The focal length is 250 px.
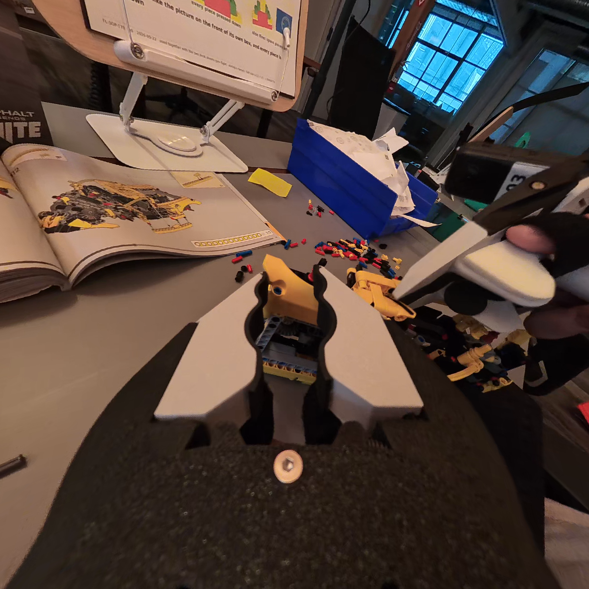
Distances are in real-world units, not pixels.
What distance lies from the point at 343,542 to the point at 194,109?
2853 millimetres

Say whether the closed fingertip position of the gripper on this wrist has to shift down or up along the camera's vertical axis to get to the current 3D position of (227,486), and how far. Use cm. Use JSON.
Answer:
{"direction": "down", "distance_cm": 5.1}

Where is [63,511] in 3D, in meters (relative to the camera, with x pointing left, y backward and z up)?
(0.044, -0.047, -0.041)

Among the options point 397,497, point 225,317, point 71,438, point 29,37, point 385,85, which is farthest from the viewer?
point 29,37

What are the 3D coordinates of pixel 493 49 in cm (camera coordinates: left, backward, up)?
(-389.7, -484.1, 479.2)

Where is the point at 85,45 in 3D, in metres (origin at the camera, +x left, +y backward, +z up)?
(0.207, -0.244, 0.246)

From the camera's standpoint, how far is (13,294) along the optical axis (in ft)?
0.587

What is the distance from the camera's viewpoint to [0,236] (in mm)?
178

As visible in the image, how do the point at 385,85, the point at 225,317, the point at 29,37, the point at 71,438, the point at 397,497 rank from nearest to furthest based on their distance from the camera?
1. the point at 397,497
2. the point at 225,317
3. the point at 71,438
4. the point at 385,85
5. the point at 29,37

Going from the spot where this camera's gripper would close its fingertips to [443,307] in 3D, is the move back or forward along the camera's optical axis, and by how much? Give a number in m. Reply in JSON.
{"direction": "forward", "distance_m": 0.270}

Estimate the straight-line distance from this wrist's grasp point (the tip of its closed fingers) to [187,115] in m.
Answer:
2.786

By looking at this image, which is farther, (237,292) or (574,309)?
(574,309)

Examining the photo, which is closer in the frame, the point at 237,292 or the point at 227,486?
the point at 227,486

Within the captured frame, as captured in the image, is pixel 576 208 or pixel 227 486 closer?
pixel 227 486

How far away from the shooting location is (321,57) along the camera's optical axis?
406.5 centimetres

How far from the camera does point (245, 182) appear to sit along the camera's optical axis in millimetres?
459

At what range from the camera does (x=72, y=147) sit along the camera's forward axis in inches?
13.02

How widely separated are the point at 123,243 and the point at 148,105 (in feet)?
8.616

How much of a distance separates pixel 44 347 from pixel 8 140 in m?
0.268

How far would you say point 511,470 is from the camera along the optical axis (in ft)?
0.761

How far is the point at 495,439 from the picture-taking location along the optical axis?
25.1 cm

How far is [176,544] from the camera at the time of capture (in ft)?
0.132

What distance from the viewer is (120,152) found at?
1.186 ft

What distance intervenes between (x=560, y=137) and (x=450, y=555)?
7428 mm

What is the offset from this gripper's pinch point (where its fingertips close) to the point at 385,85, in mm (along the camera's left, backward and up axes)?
(-494, -1190, 1120)

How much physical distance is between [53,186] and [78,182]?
0.021m

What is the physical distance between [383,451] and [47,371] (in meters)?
0.218
